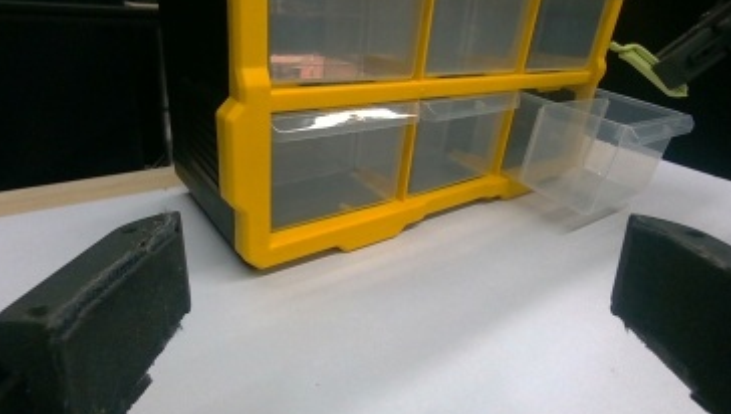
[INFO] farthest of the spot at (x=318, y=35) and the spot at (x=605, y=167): the spot at (x=605, y=167)
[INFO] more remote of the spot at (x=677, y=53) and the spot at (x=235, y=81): the spot at (x=677, y=53)
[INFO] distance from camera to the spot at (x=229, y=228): 11.1 inches
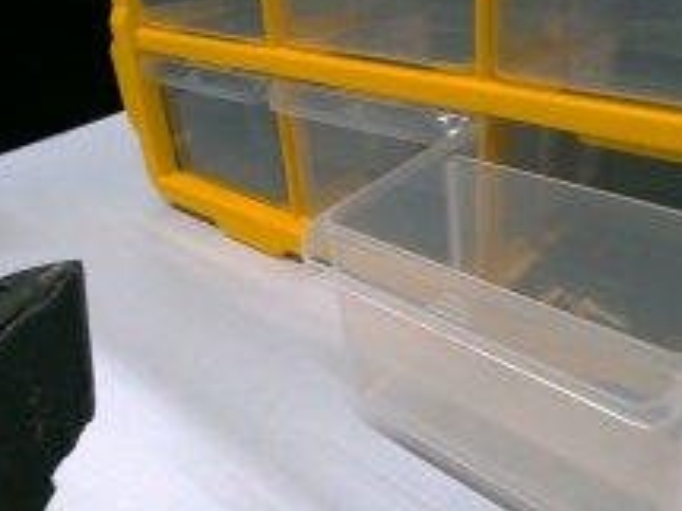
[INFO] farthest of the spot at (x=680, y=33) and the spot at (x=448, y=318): the spot at (x=680, y=33)
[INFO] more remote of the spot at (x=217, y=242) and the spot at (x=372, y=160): the spot at (x=217, y=242)
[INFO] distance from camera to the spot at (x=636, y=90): 8.8 inches
